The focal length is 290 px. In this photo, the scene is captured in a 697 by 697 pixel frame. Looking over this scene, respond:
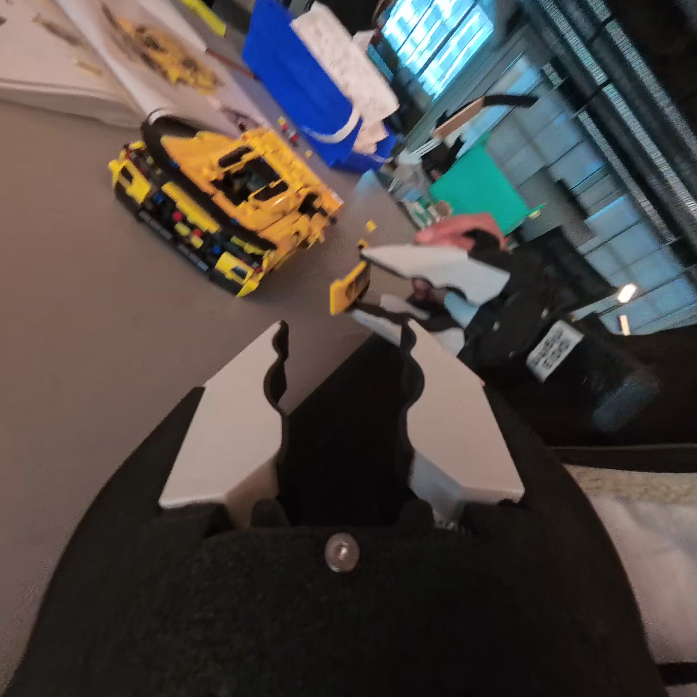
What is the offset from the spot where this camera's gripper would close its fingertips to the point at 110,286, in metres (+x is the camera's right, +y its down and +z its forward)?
(-0.145, -0.023, 0.025)

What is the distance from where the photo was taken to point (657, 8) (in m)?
3.303

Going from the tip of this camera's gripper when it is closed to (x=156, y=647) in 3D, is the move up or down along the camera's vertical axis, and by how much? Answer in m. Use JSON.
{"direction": "down", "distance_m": 0.055}

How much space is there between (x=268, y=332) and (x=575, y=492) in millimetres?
105

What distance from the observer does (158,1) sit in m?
0.422

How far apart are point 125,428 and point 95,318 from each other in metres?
0.066

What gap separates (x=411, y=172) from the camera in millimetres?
1309

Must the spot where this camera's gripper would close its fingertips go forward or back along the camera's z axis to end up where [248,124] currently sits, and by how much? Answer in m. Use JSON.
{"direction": "forward", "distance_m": 0.268}

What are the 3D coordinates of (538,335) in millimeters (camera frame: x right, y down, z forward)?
(150, -10, 231)

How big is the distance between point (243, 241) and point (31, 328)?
4.74 inches

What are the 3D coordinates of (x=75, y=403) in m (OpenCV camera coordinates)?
(-0.130, 0.026, 0.139)

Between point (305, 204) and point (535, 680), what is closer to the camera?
point (535, 680)

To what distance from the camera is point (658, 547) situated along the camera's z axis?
6.86 inches

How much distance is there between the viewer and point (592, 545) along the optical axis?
54 millimetres

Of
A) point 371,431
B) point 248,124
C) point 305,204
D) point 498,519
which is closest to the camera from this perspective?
point 498,519

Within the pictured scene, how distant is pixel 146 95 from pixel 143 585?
384 mm

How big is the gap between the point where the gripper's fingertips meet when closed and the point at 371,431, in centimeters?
11.9

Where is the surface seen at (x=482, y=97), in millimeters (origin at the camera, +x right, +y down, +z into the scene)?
(589, -1100, 1280)

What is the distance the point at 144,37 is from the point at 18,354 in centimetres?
40.2

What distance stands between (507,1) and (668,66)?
8.998ft

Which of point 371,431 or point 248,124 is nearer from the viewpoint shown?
point 371,431

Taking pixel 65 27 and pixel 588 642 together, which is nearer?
pixel 588 642

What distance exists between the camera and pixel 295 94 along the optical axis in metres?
0.540

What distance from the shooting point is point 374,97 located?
2.042 feet

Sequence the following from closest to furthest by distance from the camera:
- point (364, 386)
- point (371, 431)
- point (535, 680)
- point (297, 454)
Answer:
point (535, 680)
point (297, 454)
point (371, 431)
point (364, 386)

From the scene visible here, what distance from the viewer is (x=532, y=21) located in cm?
449.7

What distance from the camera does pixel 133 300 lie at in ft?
0.602
